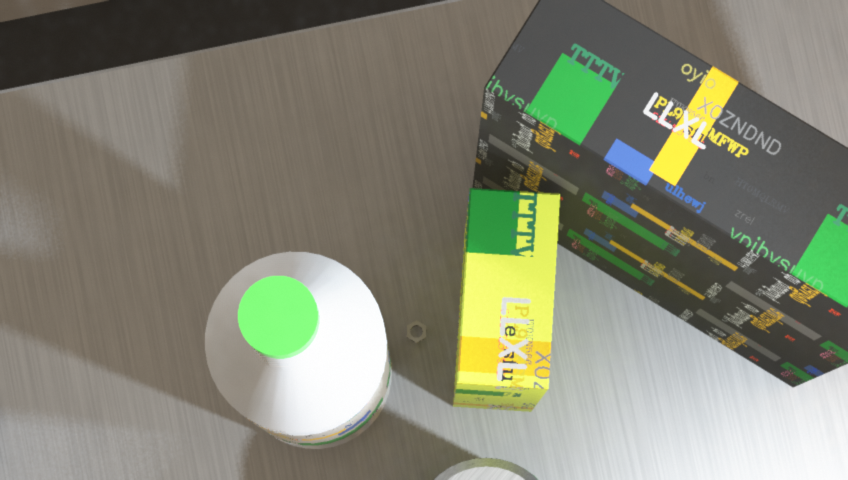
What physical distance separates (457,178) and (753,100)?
0.303 metres

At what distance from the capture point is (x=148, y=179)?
1.225m

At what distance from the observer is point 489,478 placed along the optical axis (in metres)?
1.084

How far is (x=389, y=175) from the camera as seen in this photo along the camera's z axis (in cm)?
122.5

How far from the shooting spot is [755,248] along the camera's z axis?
0.936 meters

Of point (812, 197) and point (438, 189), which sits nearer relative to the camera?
point (812, 197)

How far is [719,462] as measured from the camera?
120.7 centimetres

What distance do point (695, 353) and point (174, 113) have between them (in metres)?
0.287

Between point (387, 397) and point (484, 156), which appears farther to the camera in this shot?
point (387, 397)

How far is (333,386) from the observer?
1.000 metres

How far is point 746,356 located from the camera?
120.3 cm

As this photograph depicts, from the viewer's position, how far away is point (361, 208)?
4.012 feet

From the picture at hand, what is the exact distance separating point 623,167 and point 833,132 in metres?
0.315

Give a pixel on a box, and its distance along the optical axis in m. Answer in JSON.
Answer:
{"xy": [506, 299], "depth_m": 1.037}

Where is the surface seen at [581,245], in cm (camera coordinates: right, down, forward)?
(7.6, 0.3, 117.9)

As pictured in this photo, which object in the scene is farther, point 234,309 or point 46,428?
point 46,428

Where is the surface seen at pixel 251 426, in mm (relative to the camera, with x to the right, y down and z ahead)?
(-85, 92, 1209)

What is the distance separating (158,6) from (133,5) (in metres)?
0.021
